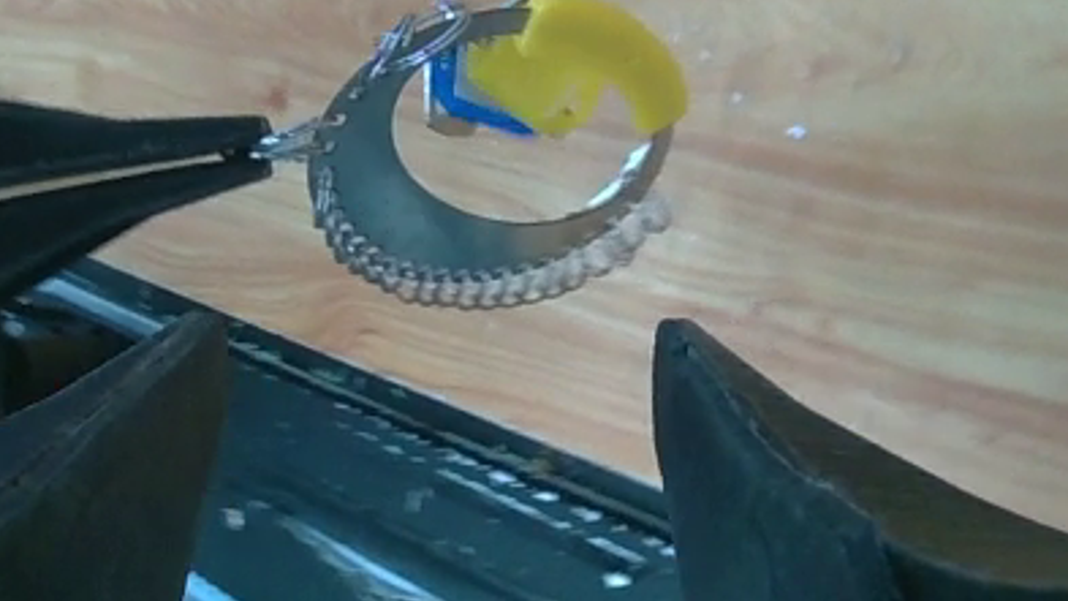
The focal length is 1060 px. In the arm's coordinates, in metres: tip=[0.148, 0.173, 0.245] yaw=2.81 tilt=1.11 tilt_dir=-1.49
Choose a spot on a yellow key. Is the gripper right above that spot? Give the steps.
Yellow key: pixel (582, 44)
Going straight down, the gripper lands at: (932, 328)
Gap right in the picture ≈ -0.031 m
Gap up in the picture ≈ 0.065 m
Picture right, in the arm's axes = (cos(yaw), sin(yaw)) = (cos(2.81), sin(2.81)) = (-0.946, 0.326)
Picture up, in the arm's axes = (-sin(yaw), cos(yaw)) = (-0.326, -0.946)
Move = gap right × picture right + gap up × picture up = -0.031 × (-0.946, 0.326) + 0.065 × (-0.326, -0.946) = (0.008, -0.072) m
New position = tip + move = (0.148, 0.173) + (0.008, -0.072) = (0.156, 0.101) m
Length of the move = √(0.008² + (-0.072)²) = 0.072 m
Lined up (within 0.02 m)? 0.072 ≥ 0.02, so no
